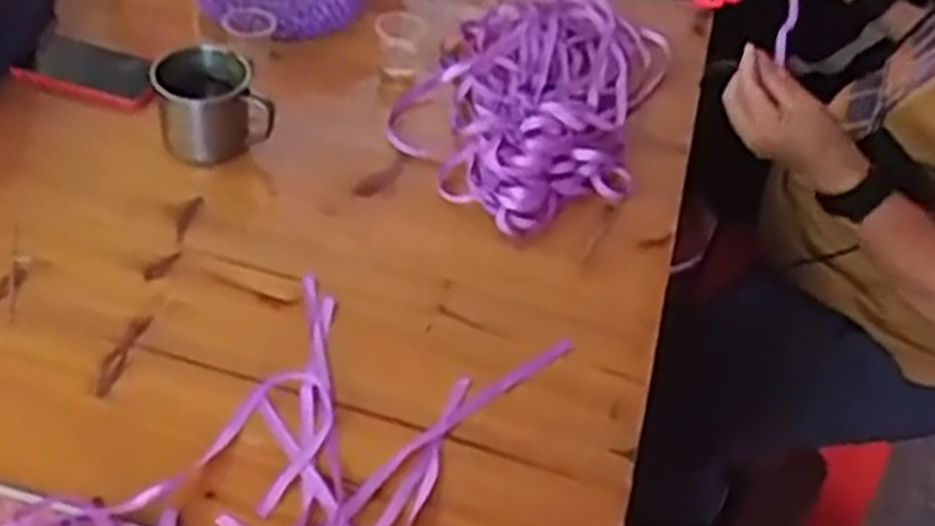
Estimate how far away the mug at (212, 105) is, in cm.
99.5
